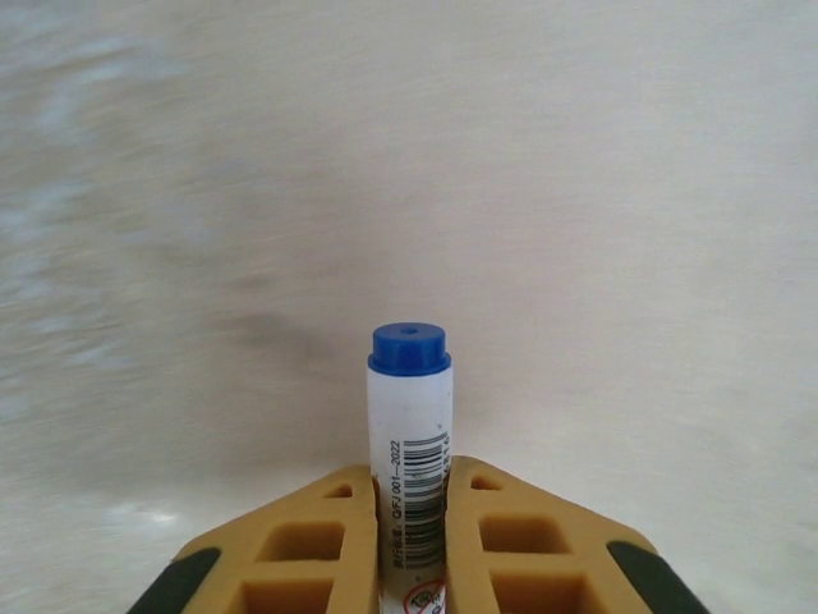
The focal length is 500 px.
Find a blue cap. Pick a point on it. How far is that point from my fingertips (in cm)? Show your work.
Where the fingertips would meet: at (414, 492), depth ≈ 9.3 cm
Blue cap: at (409, 348), depth ≈ 7.5 cm
Ahead = object depth - fingertip depth = 7.5 - 9.3 = -1.8 cm
Right of the fingertips ≈ -0.1 cm
Down from the fingertips ≈ -2.8 cm
Distance = sqrt(ahead^2 + right^2 + down^2) = sqrt((-1.8)^2 + (-0.1)^2 + (-2.8)^2) = 3.3 cm
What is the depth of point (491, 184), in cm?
10.4
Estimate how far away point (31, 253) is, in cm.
8.8
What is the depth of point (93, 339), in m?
0.092
